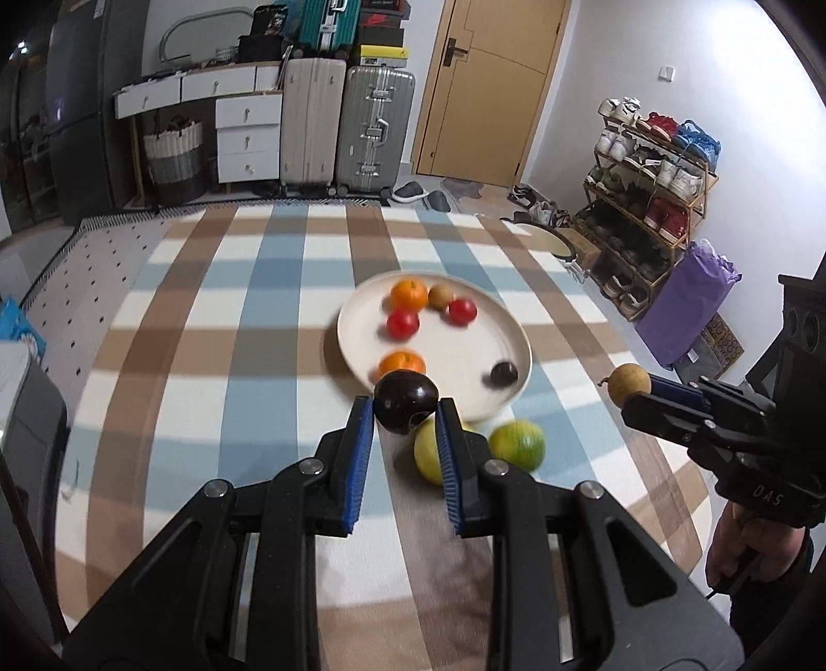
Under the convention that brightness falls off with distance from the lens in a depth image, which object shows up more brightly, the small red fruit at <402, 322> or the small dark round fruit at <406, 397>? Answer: the small dark round fruit
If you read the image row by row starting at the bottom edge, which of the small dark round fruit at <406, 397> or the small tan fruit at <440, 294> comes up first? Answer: the small dark round fruit
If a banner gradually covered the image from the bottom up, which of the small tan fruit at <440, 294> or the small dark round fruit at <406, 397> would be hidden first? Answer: the small dark round fruit
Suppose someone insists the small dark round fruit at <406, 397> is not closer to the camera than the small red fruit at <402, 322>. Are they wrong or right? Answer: wrong
